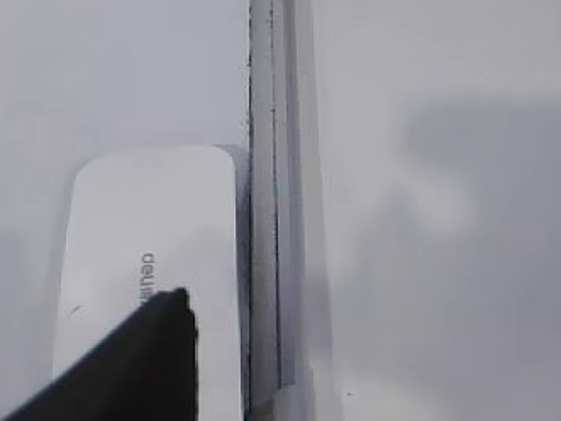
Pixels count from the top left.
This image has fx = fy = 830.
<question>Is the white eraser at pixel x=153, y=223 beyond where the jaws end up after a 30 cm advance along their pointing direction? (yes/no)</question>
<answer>no</answer>
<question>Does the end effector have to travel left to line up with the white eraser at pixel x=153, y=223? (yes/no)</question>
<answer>yes</answer>
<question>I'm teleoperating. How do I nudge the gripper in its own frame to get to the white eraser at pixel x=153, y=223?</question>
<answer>left: 8.2 cm; down: 7.2 cm; forward: 17.2 cm</answer>
